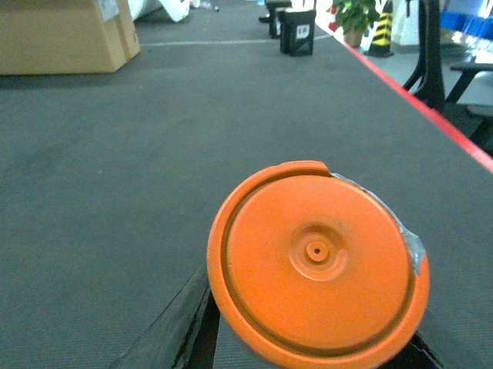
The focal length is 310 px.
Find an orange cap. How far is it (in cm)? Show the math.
Position in the image: (317, 265)
Edge pixels: (216, 214), (413, 334)
Size in the image = √((413 − 216)² + (334 − 214)²) = 231 px
Real size ≈ 4.7 cm
Depth = focal length × real size ÷ size in the image = 310 × 4.7 ÷ 231 = 6.3 cm
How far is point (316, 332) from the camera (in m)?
0.06
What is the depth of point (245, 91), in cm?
79.4
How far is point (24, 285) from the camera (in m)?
0.33
